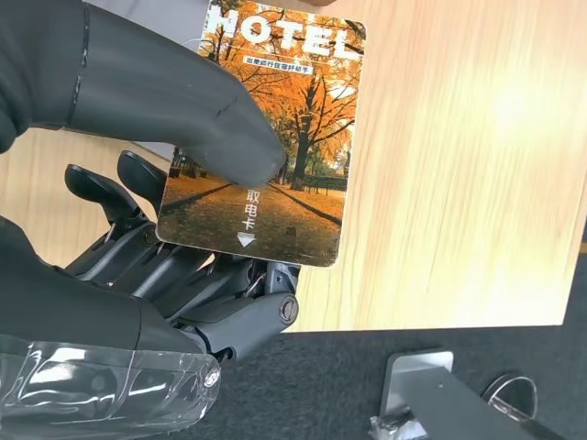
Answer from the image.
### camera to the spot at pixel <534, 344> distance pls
163 centimetres

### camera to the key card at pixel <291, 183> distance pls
13 centimetres

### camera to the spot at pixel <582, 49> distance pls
37 centimetres

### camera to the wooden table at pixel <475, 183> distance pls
33 centimetres

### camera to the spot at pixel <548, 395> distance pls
174 centimetres

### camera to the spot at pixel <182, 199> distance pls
12 centimetres

